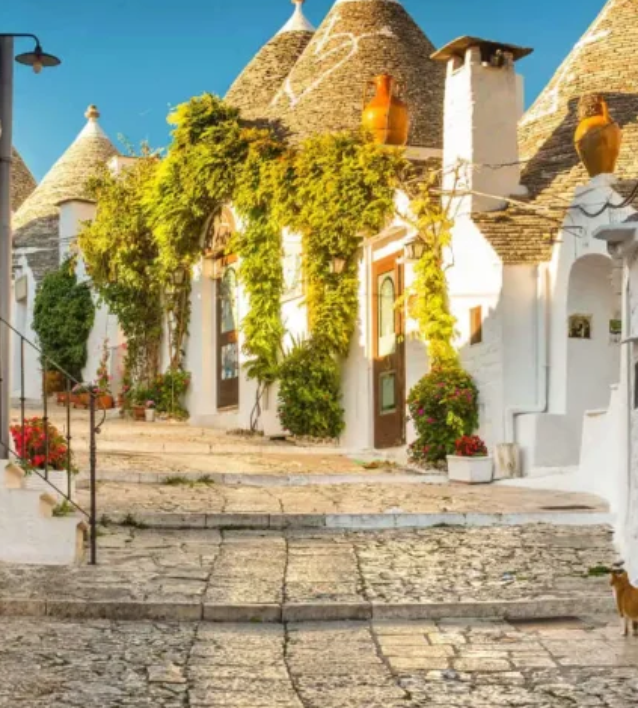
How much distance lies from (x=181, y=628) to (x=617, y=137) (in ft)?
28.5

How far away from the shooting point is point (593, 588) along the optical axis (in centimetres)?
790

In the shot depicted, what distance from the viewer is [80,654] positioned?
625cm

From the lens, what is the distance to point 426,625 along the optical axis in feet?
23.7

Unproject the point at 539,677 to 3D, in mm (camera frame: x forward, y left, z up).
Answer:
(5965, -1054, -1548)

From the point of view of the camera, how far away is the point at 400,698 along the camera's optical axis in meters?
5.53

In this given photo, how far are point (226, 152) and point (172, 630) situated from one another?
12.2 meters

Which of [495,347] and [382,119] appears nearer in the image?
[495,347]

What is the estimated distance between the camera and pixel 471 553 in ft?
29.6

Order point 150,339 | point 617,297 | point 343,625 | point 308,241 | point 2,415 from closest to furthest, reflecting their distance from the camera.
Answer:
point 343,625 < point 2,415 < point 617,297 < point 308,241 < point 150,339

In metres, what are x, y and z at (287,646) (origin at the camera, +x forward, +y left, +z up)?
(6.64, 0.17, -1.57)

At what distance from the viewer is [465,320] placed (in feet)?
46.9

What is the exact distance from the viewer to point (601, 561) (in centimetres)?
877

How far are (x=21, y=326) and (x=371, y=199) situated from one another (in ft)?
47.8

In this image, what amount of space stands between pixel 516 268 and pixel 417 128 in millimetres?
4711

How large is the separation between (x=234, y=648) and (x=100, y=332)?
18551 millimetres

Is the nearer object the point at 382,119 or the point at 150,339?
the point at 382,119

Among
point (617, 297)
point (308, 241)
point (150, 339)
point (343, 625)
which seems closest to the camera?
point (343, 625)

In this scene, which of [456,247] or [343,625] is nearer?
[343,625]

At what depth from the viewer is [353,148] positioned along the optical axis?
631 inches

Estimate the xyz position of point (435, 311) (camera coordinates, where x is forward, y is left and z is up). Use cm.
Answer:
(1440, -135, 50)

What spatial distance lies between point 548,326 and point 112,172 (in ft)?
38.7

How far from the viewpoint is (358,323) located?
16351mm
